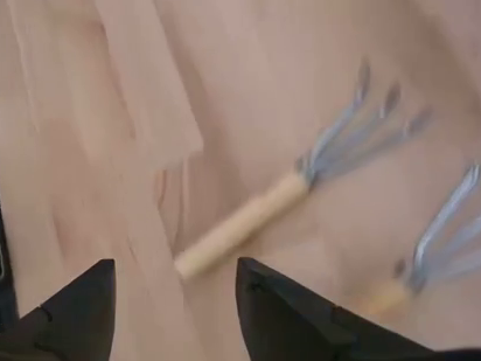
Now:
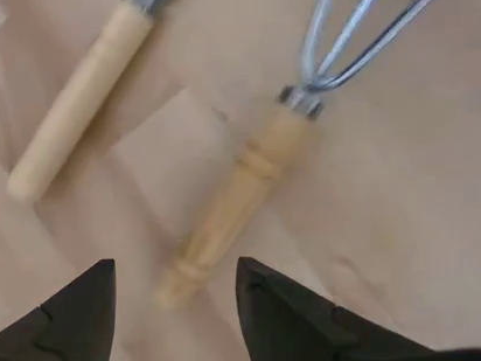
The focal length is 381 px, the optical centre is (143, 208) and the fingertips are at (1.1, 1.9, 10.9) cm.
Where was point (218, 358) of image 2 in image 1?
out of view
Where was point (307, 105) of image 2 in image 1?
[415, 283]
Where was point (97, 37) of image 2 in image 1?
[269, 186]
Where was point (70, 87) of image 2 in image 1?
[240, 212]
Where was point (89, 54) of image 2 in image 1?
[261, 195]
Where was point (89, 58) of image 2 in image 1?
[260, 198]
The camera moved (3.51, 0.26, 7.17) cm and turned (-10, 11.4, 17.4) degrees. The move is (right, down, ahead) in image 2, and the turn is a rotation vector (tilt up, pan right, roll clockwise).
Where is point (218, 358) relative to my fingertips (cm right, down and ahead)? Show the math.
Match in image 1: out of view, so can't triangulate
Depth by eye ~ 16.7 cm
Right of the camera = (x - centre x) * depth / focal length = (218 - 143) * 16.7 / 381 = 3.3 cm
Down from the camera = (y - centre y) * depth / focal length = (358 - 208) * 16.7 / 381 = 6.6 cm
From the fingertips = (right, down, depth) - fingertips = (3.3, 6.6, 16.7) - (1.1, 1.9, 10.9) = (2.2, 4.7, 5.8) cm
Between the fingers? no
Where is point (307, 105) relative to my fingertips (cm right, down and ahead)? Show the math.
Match in image 1: (415, 283)
Lens distortion: small
Corrected for the turn = (415, 283) rotated by (10, -11.4, -17.4) degrees = (313, 148)
Shift in y = 148 - 105 = 43 px
Pixels from centre = 148 - 208 = -60 px
Depth = (focal length * move down - pixels from centre * move ahead) / shift = (381 * 0.26 - (-60) * 7.17) / 43 = (99.06 - (-430.2)) / 43 = 529.26 / 43 = 12.3 cm
Right of the camera = (x - centre x) * depth / focal length = (307 - 143) * 12.3 / 381 = 5.3 cm
Down from the camera = (y - centre y) * depth / focal length = (105 - 208) * 12.3 / 381 = -3.3 cm
From the fingertips = (right, down, depth) - fingertips = (5.3, -3.3, 12.3) - (1.1, 1.9, 10.9) = (4.2, -5.2, 1.4) cm
Between the fingers? no
